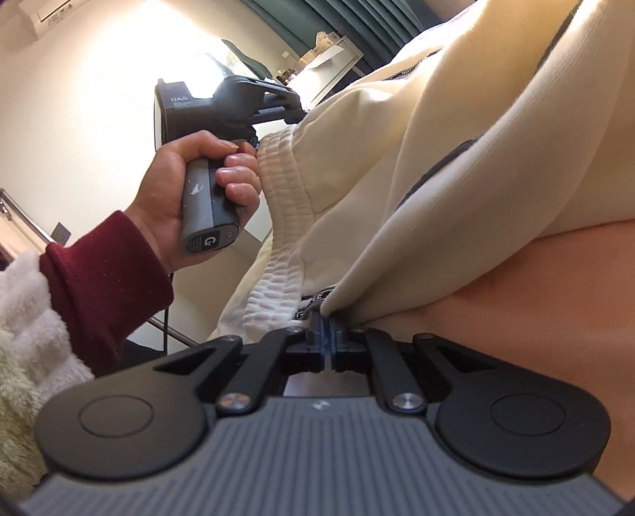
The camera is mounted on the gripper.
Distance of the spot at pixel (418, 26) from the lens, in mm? It's about 1107 mm away.
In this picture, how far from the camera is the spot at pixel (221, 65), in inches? The camera is 50.9 in from the spot at pixel (221, 65).
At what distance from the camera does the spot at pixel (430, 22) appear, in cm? Approximately 108.6 cm.
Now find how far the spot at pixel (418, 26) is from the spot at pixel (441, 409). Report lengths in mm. ~1608 mm
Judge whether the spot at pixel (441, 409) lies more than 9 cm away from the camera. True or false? false
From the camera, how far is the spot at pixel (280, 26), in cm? I'd say 147.1 cm.
